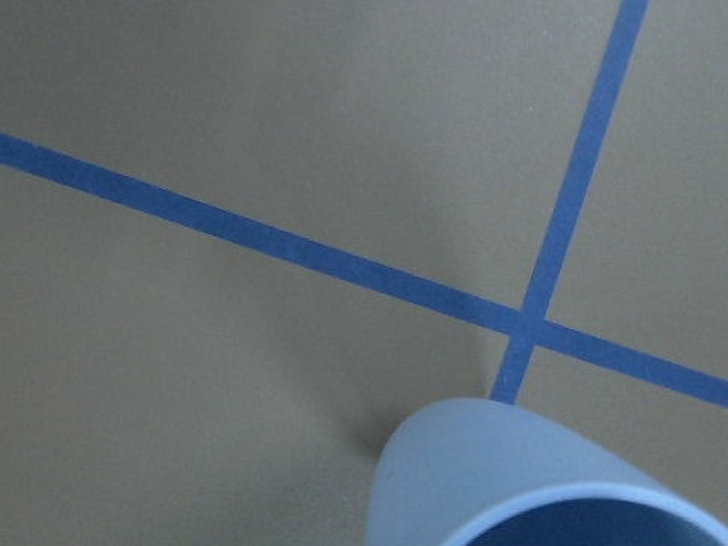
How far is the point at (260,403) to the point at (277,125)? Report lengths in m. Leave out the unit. 0.099
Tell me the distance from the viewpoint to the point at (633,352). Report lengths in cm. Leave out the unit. 27.1
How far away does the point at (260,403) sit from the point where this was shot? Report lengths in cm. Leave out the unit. 24.9
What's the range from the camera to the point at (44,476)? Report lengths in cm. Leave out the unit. 23.9
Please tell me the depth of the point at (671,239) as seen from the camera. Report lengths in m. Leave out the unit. 0.269
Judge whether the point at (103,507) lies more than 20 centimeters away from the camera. Yes
